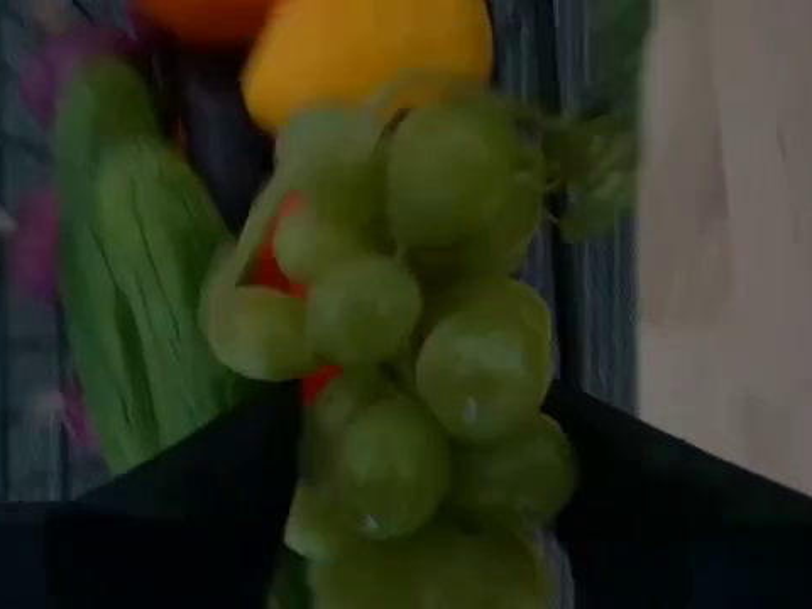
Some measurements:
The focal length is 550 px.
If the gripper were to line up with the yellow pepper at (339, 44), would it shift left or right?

Left

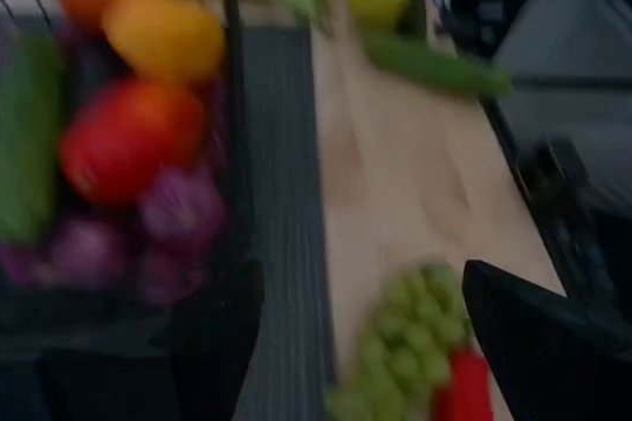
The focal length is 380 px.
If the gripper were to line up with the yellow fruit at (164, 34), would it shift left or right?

Left

